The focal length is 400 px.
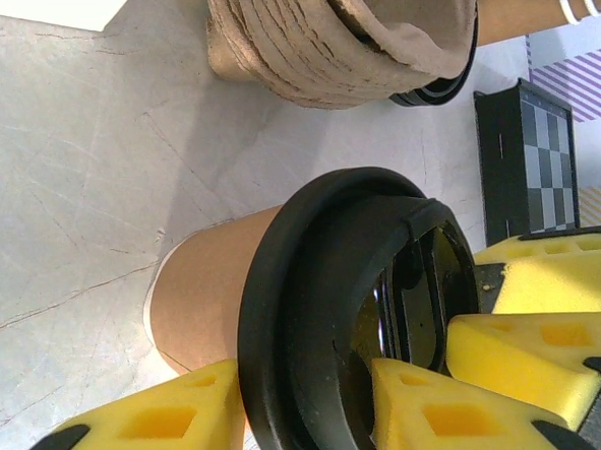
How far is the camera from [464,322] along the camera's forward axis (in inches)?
4.26

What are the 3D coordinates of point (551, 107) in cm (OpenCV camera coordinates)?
(26.8, -12.6, 42.3)

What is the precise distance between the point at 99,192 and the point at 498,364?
0.14 m

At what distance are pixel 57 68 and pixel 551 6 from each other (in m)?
0.32

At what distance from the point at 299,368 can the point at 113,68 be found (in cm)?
13.5

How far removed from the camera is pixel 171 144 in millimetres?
168

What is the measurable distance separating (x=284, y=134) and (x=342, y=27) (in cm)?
9.6

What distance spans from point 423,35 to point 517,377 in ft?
0.38

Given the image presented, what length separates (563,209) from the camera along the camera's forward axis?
0.43 meters

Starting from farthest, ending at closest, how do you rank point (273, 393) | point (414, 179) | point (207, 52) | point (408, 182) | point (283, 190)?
point (414, 179) > point (283, 190) > point (207, 52) > point (408, 182) > point (273, 393)

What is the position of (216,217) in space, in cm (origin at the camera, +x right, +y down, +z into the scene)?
(-3.8, -0.3, 18.1)

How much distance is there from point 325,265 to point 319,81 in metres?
0.08

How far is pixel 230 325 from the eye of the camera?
10.6cm

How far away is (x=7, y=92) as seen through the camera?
0.425 ft

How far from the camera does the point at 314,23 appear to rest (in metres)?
0.12

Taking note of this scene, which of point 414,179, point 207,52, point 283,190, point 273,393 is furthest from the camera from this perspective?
point 414,179

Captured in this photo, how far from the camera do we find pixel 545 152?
39.9 cm

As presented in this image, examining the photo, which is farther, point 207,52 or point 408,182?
point 207,52

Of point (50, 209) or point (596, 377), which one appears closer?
point (596, 377)

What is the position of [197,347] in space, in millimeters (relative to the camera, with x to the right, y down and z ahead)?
(-31, 37, 121)

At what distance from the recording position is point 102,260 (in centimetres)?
14.7

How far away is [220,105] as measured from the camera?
7.30 inches
